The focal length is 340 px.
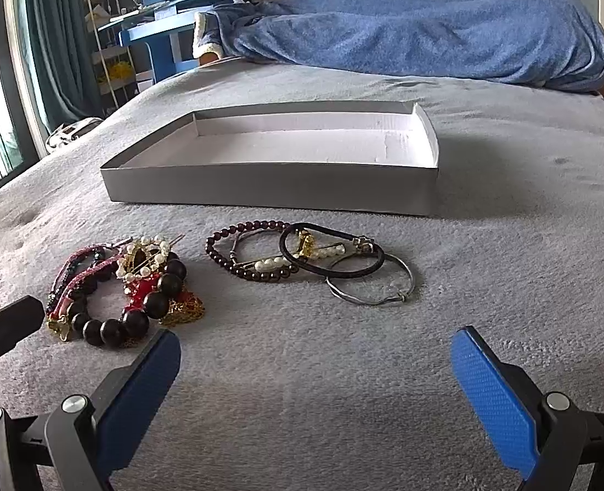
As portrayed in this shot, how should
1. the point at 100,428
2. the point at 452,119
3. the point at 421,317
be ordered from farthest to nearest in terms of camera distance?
the point at 452,119, the point at 421,317, the point at 100,428

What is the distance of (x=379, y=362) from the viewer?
0.450ft

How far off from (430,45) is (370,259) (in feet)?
2.967

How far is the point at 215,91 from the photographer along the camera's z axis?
70.8cm

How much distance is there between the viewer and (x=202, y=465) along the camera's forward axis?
0.103 m

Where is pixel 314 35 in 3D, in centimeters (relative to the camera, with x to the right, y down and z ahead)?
(3.4, -67.3, 93.3)

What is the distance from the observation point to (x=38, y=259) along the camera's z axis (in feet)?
0.753

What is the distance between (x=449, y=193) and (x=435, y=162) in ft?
0.145

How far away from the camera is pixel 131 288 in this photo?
18.3 centimetres

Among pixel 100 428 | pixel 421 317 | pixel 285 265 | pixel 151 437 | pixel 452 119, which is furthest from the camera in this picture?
pixel 452 119

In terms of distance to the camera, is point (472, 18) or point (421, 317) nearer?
point (421, 317)

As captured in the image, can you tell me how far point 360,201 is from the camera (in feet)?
0.755

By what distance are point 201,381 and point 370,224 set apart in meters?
0.148

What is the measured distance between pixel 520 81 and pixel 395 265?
2.928 ft

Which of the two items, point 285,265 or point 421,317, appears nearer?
point 421,317

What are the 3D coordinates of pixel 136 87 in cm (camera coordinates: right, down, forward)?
(-112.6, -106.0, 190.8)

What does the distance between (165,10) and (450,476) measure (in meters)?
1.861

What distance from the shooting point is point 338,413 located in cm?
11.8

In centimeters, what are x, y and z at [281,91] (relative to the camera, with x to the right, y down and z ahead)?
(-4.3, -30.6, 62.5)

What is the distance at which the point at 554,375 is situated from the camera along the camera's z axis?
0.112m

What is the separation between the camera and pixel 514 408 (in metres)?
0.063

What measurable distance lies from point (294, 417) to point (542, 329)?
0.417ft

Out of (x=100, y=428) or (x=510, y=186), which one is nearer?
(x=100, y=428)
